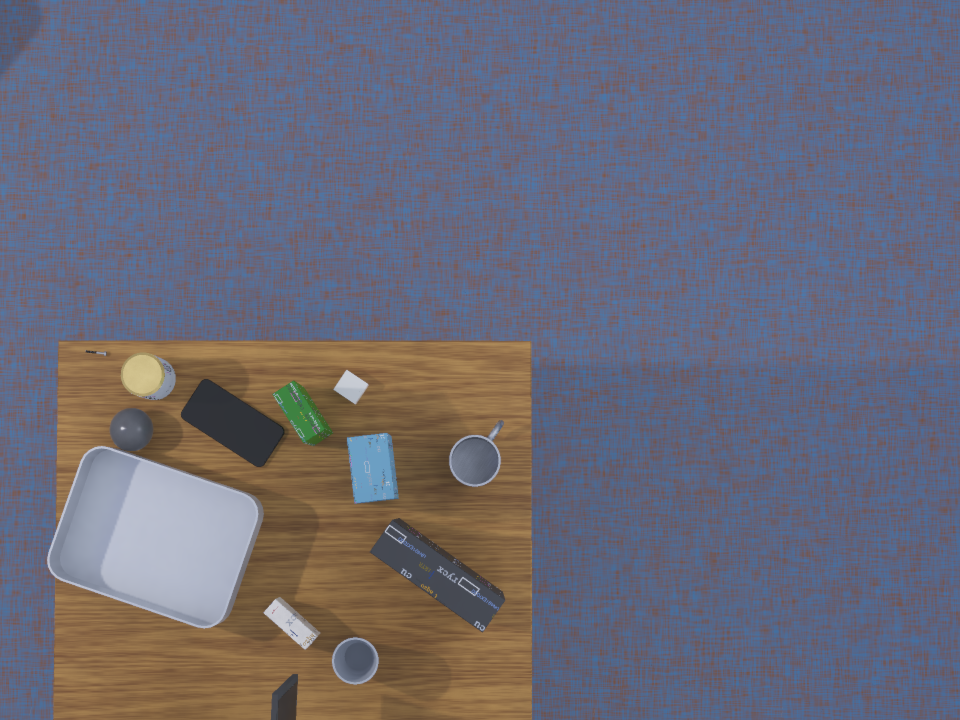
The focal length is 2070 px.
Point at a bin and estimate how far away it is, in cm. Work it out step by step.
Pixel: (155, 537)
Edge pixels: (65, 506), (245, 567)
Size in the image = √((245 - 65)² + (567 - 506)²) = 190 px
Physical size ≈ 29.0 cm
Distance = focal length · physical size / size in the image = 2070 · 29.0 / 190 = 315.9 cm
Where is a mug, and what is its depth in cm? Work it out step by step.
Pixel: (476, 458)
Edge pixels: (472, 435), (492, 477)
Size in the image = √((492 - 472)² + (477 - 435)²) = 47 px
Physical size ≈ 7.1 cm
Distance = focal length · physical size / size in the image = 2070 · 7.1 / 47 = 312.7 cm
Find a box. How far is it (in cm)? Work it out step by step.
Pixel: (292, 622)
Edge pixels: (271, 604), (312, 641)
Size in the image = √((312 - 271)² + (641 - 604)²) = 55 px
Physical size ≈ 8.4 cm
Distance = focal length · physical size / size in the image = 2070 · 8.4 / 55 = 316.1 cm
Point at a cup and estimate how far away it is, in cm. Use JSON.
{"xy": [355, 660], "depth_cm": 318.5}
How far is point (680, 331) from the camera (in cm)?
391.5
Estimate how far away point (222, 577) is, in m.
3.194
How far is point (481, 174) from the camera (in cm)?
393.4
